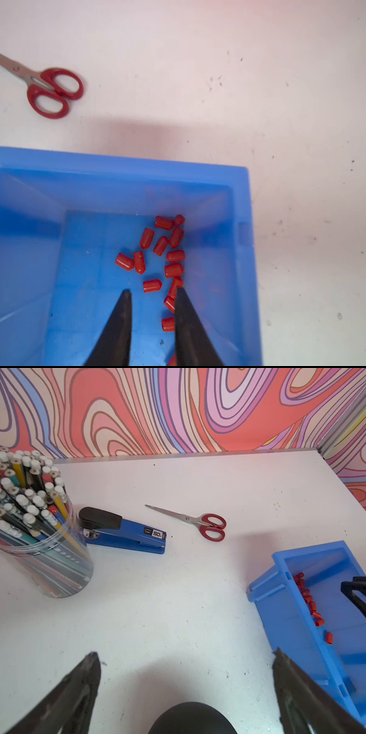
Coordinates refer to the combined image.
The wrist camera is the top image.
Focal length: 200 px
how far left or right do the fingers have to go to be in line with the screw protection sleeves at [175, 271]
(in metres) right 0.018 metres
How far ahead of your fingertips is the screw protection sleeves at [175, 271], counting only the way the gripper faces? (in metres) ~0.083 metres
